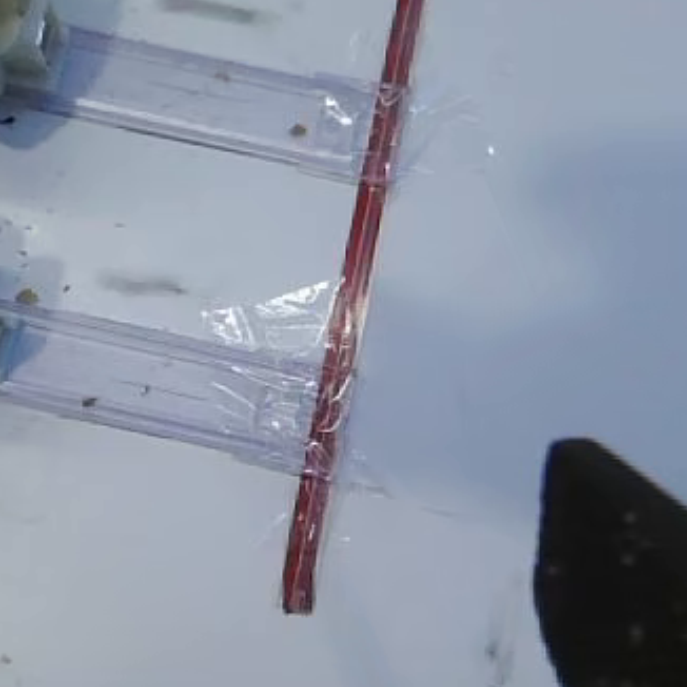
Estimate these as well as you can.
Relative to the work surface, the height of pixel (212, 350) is 0.000 meters.
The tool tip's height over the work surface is 0.248 meters.
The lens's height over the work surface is 0.372 meters.
